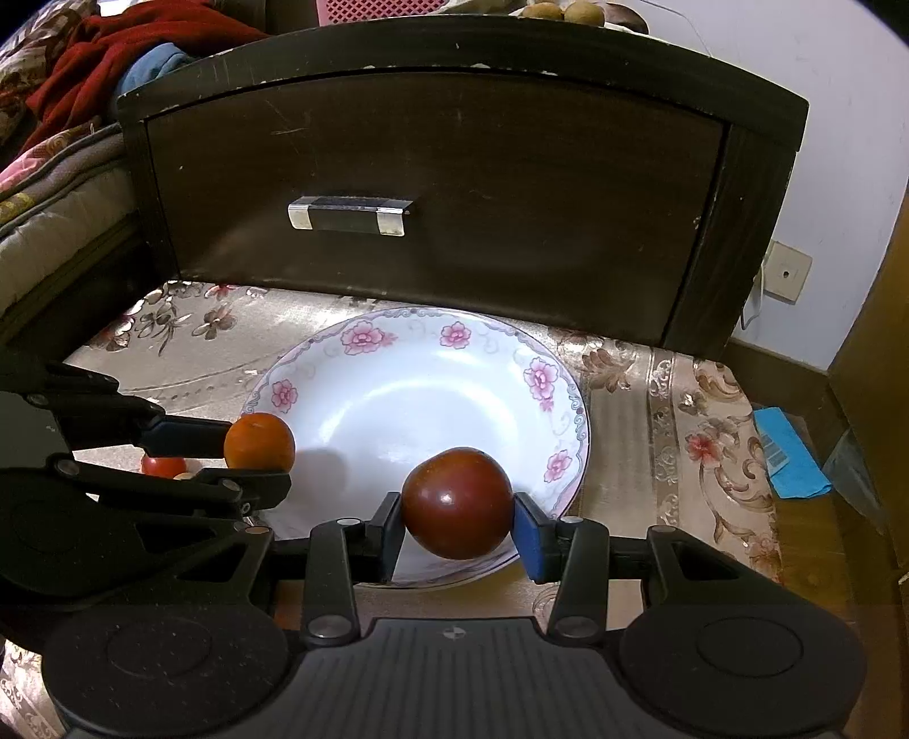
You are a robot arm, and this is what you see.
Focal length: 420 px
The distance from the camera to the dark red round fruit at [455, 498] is 12.3 centimeters.
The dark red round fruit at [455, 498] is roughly 3.5 centimeters across.
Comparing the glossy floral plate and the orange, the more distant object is the glossy floral plate.
